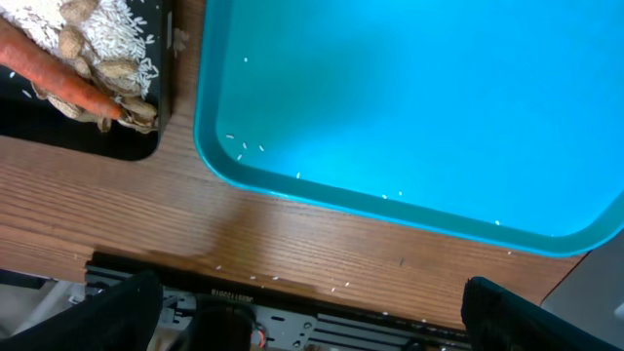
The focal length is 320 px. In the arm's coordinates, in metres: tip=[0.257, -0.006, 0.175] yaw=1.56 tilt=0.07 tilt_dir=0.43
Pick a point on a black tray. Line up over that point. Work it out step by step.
Black tray: at (33, 122)
Where the gripper would land: (305, 105)
Error right in the image: about -0.211 m
Error up in the image: about -0.008 m
Image right, in the arm's axes = (cos(yaw), sin(yaw)) = (cos(1.56), sin(1.56)) = (0.011, 1.000)
Image up, in the arm's axes = (-sin(yaw), cos(yaw)) = (-1.000, 0.011)
Move = error right * image right + error up * image up = -0.211 * (0.011, 1.000) + (-0.008) * (-1.000, 0.011) = (0.006, -0.211) m
New position = tip + move = (0.257, -0.006) + (0.006, -0.211) = (0.263, -0.217) m
Distance to move = sqrt(0.006^2 + (-0.211)^2) = 0.211 m
Lined up to begin with (within 0.02 m)? 0.211 >= 0.02, so no
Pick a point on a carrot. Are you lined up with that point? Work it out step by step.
Carrot: at (24, 58)
Where the gripper would land: (305, 105)
Error right in the image: about -0.181 m
Error up in the image: about 0.041 m
Image right, in the arm's axes = (cos(yaw), sin(yaw)) = (cos(1.56), sin(1.56)) = (0.011, 1.000)
Image up, in the arm's axes = (-sin(yaw), cos(yaw)) = (-1.000, 0.011)
Move = error right * image right + error up * image up = -0.181 * (0.011, 1.000) + 0.041 * (-1.000, 0.011) = (-0.043, -0.181) m
New position = tip + move = (0.257, -0.006) + (-0.043, -0.181) = (0.214, -0.187) m
Distance to move = sqrt((-0.043)^2 + (-0.181)^2) = 0.186 m
Lined up (within 0.02 m)? 0.186 >= 0.02, so no
